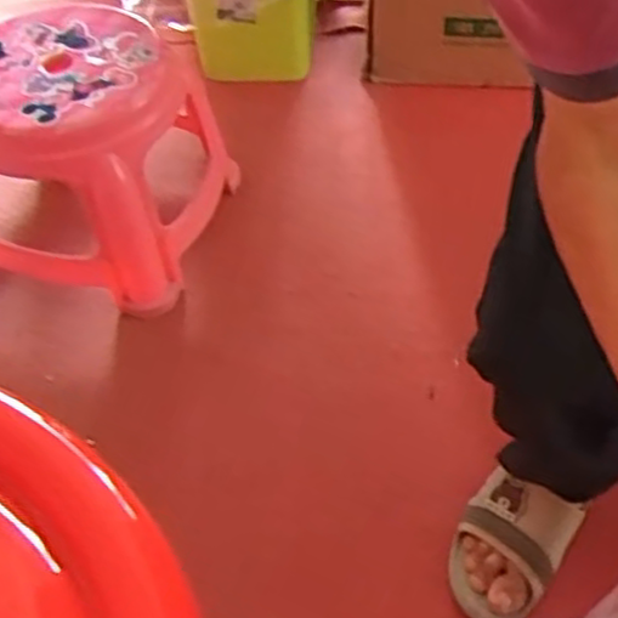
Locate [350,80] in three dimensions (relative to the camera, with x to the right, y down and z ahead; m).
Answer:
(0.067, -0.372, 1.377)

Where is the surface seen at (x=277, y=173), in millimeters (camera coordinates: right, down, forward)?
(-46, -198, 1237)

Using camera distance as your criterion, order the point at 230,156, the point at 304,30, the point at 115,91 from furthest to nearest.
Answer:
the point at 304,30, the point at 230,156, the point at 115,91

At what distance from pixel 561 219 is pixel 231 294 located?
2.287 feet

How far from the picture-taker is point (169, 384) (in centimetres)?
97.0

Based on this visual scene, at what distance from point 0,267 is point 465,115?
27.40 inches

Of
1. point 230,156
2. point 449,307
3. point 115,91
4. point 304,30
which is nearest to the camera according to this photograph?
point 115,91

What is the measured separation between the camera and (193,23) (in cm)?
128.2

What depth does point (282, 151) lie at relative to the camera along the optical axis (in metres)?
1.27

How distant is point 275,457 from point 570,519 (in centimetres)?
31.4

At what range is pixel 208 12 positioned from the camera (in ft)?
4.14

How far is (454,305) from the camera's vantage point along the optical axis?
1089 mm

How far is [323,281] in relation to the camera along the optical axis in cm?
111.9

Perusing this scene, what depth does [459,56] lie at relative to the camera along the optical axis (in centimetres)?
128.3

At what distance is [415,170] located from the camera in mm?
1243

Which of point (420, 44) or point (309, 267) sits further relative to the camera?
point (420, 44)

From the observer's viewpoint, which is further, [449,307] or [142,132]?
[449,307]

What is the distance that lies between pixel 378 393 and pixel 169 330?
27.1 cm

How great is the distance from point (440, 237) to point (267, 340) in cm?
30.6

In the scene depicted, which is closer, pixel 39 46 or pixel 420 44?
pixel 39 46

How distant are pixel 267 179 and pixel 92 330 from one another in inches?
13.36

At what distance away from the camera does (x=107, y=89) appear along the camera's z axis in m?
0.97

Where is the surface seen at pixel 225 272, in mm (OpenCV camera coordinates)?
(-107, -47, 1090)
